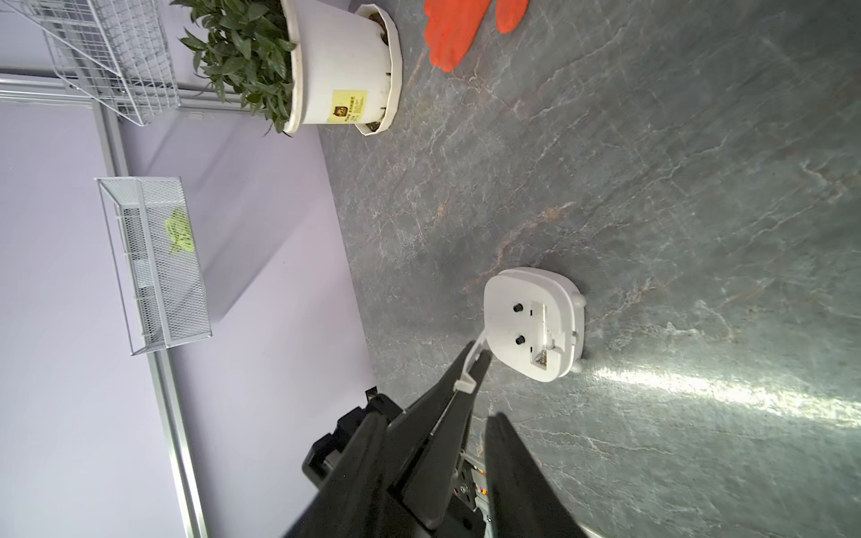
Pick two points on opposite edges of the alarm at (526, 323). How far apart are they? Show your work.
Physical size ~ 9.3 cm
Edge pixels: (484, 319), (584, 329)
Size in pixels = sqrt((584 - 484)**2 + (329 - 319)**2) = 100 px
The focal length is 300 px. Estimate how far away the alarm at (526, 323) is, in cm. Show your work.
Distance from the camera = focal length * physical size / size in pixels = 300 * 9.3 / 100 = 27.9 cm
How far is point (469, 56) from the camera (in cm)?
32.3
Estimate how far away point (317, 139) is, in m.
0.79
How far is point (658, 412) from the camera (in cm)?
23.6
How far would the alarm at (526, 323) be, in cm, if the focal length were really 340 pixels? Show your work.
Distance from the camera = focal length * physical size / size in pixels = 340 * 9.3 / 100 = 31.6 cm
